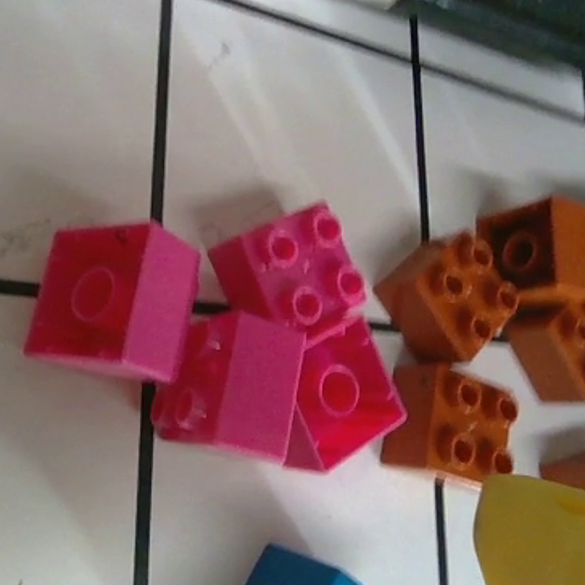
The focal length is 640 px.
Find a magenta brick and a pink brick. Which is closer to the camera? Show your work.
Magenta brick: pixel (118, 286), depth ≈ 13.9 cm
Pink brick: pixel (287, 269), depth ≈ 17.0 cm
Comparison: 13.9 < 17.0
Closer to the camera: magenta brick
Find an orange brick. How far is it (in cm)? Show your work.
Pixel: (455, 431)
Opposite edges: (444, 475), (460, 375)
Size in the image = √((460 − 444)² + (475 − 375)²) = 101 px
Actual size ≈ 2.9 cm
Distance = focal length × actual size / size in the image = 640 × 2.9 / 101 = 18.4 cm
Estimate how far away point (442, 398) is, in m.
0.185
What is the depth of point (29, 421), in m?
0.153
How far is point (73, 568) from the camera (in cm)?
15.0
